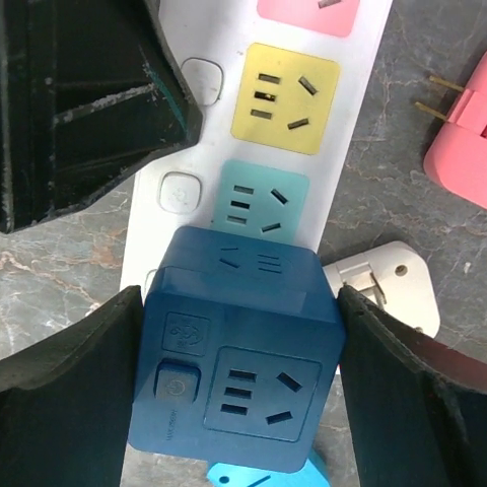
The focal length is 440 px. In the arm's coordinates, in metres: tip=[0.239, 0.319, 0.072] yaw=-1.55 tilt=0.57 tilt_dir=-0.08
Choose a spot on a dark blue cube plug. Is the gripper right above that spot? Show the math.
Dark blue cube plug: at (242, 346)
Where the gripper would land: (239, 294)
Gap right in the picture ~ 0.000 m
Gap up in the picture ~ -0.003 m
Picture right, in the arm's axes = (cos(yaw), sin(yaw)) = (cos(-1.55), sin(-1.55)) = (0.021, -1.000)
Picture up, in the arm's axes = (-sin(yaw), cos(yaw)) = (1.000, 0.021)
Move = gap right * picture right + gap up * picture up = 0.000 * (0.021, -1.000) + (-0.003) * (1.000, 0.021) = (-0.003, 0.000) m
Goal = tip + move = (0.239, 0.319) + (-0.003, 0.000) = (0.236, 0.319) m
Distance to move = sqrt((-0.003)**2 + 0.000**2) = 0.003 m
Lined up (within 0.02 m)? 0.003 < 0.02, so yes
